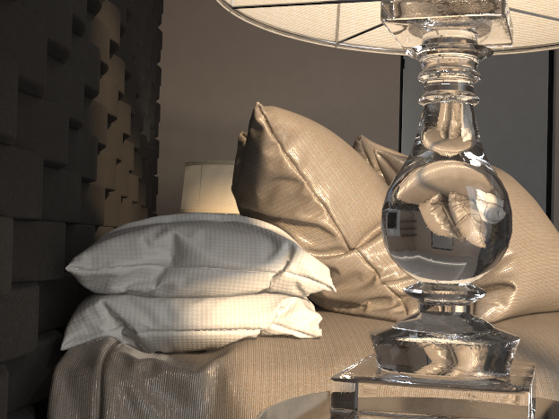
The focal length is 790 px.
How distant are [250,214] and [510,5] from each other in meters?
0.96

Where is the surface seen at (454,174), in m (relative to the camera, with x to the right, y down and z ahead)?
(0.16, -0.03, 0.69)

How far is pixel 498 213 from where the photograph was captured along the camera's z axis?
0.69m

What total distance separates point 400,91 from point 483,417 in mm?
4241

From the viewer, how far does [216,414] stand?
1.24m

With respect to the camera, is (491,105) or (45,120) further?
(491,105)

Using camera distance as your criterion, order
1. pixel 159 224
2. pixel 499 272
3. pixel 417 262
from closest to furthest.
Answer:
1. pixel 417 262
2. pixel 159 224
3. pixel 499 272

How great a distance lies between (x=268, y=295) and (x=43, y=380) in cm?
40

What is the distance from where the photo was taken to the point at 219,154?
461cm

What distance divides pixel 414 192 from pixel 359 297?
93 cm

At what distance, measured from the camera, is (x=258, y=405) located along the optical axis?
48.6 inches

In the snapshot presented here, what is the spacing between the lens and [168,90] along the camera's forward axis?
15.1ft

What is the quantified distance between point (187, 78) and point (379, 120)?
114 centimetres

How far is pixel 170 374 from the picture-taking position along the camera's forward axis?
1253 mm

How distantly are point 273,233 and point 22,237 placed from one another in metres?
0.43

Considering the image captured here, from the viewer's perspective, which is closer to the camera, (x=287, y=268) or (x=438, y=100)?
(x=438, y=100)

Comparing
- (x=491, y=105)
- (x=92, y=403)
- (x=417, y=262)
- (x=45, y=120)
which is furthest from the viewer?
(x=491, y=105)

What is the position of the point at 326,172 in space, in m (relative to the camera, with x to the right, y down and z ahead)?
(0.10, -0.07, 1.61)

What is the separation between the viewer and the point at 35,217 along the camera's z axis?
1.21 m

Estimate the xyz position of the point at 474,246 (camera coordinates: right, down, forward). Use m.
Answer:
(0.17, 0.03, 0.68)

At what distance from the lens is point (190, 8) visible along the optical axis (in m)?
4.63

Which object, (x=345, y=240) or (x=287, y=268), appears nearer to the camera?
(x=287, y=268)

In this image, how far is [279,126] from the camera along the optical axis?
1.57 m
